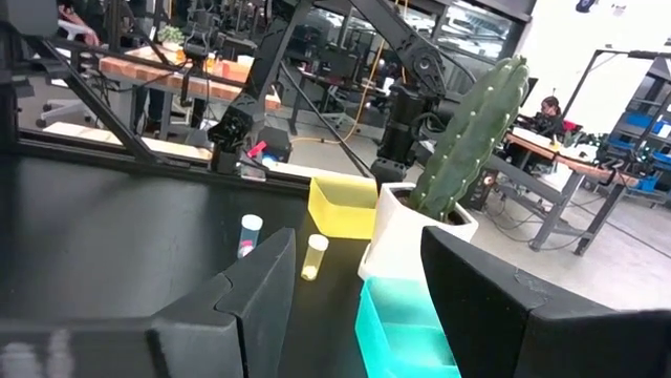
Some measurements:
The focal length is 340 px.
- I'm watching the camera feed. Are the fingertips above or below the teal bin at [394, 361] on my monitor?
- The fingertips appear above the teal bin at [394, 361] in the camera image.
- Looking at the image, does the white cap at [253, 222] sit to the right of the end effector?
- no
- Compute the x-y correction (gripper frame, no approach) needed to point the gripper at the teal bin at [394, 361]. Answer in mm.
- The sideways and vertical offset from the gripper's axis to the teal bin at [394, 361] is 46 millimetres right and 203 millimetres down.
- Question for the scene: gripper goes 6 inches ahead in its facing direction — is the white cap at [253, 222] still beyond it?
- yes
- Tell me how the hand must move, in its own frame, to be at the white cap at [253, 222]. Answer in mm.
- Move the gripper 119 millimetres left, 151 millimetres down and 320 millimetres forward.
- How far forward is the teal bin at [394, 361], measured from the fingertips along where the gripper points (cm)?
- Close to 13.9 centimetres.
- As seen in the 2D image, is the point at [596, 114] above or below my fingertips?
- The point at [596, 114] appears above the fingertips in the 2D image.
